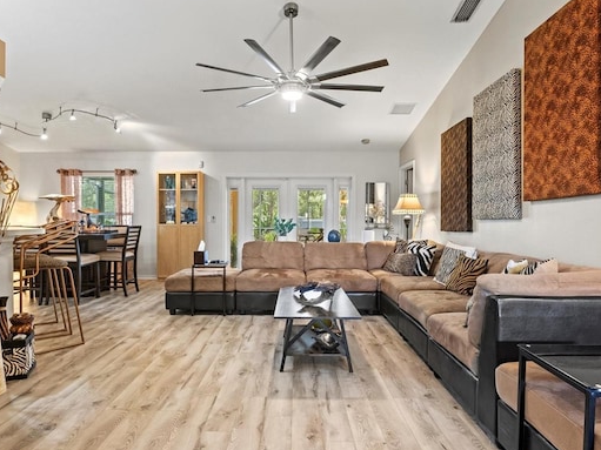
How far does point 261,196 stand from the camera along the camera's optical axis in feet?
24.5

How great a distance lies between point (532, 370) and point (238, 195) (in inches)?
244

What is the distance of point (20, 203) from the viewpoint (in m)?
7.01

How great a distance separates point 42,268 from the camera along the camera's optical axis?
3.32m

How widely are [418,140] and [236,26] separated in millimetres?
3530

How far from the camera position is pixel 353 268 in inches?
210

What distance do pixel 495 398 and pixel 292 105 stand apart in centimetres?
289

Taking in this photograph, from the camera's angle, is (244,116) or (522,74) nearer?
(522,74)

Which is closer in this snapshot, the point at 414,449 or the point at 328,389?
the point at 414,449

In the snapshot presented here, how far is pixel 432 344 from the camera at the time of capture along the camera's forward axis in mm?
2850

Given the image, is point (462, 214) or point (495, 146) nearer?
point (495, 146)

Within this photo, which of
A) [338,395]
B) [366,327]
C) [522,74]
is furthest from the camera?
[366,327]

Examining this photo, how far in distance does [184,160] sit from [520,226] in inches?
227

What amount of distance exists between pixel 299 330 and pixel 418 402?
1.20 metres

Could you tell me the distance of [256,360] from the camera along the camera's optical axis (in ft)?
10.2

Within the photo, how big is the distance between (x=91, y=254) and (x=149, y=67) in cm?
279

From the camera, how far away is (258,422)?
6.99ft

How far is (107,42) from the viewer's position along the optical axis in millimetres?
3911

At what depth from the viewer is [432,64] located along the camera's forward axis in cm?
464

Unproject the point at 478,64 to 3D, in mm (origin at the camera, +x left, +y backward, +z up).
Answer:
(-1872, -4211, 1704)

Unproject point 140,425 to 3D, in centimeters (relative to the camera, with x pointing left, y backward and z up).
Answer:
(87, -207, -109)

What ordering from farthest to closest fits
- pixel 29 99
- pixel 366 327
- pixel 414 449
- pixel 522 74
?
pixel 29 99
pixel 366 327
pixel 522 74
pixel 414 449

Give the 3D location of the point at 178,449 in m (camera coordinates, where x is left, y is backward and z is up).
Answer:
(0.60, -1.86, -1.10)
